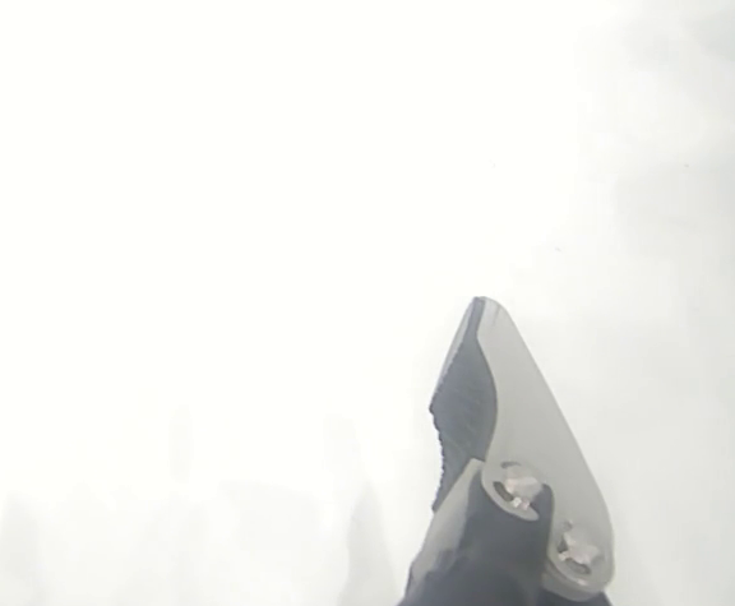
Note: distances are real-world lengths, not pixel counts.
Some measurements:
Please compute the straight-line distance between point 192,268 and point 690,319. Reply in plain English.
Estimated: 18.7 centimeters.
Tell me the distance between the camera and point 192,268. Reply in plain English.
Maybe 24.7 centimeters.
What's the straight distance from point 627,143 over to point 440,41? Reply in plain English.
Close to 10.4 centimeters.
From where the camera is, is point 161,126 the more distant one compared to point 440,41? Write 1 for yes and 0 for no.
0
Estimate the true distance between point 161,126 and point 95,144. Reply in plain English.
It comes to 3.5 centimeters.
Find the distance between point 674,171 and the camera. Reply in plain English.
About 30.7 centimeters from the camera.
